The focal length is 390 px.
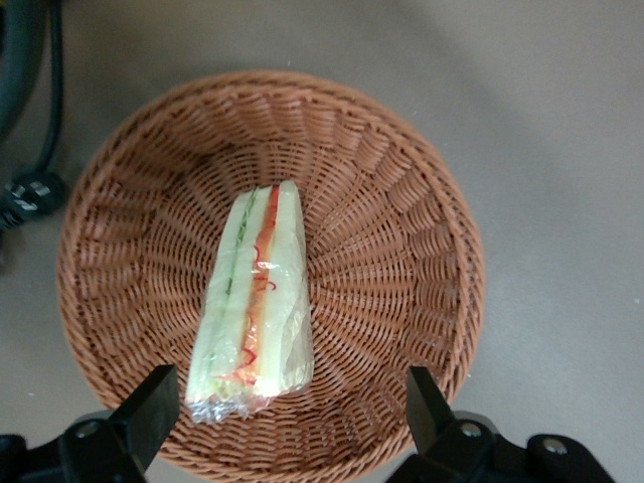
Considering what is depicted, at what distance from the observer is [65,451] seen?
0.318 ft

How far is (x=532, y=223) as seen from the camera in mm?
300

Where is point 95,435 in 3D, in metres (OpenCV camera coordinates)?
(-0.061, 0.050, 0.103)

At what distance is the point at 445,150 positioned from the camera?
11.67 inches

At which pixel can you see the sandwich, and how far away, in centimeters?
(257, 303), 21.5 centimeters

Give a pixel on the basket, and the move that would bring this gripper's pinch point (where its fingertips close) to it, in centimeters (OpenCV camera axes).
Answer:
[403,201], offset (6.8, -8.5, 11.7)

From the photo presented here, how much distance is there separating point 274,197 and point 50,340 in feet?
0.803

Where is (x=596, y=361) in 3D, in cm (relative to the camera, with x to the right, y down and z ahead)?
(21.7, 9.2, 31.1)

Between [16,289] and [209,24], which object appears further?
[16,289]

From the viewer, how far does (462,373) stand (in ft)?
0.847

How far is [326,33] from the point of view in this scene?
0.291 meters

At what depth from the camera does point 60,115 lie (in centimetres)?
31.1

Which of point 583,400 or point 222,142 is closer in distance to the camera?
point 222,142

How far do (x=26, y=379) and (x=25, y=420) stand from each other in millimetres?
38

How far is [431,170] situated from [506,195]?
0.302 feet

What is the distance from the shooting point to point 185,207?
30.2 centimetres

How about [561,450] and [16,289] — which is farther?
[16,289]

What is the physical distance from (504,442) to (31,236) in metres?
0.374

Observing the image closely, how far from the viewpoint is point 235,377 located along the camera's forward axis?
0.194 m
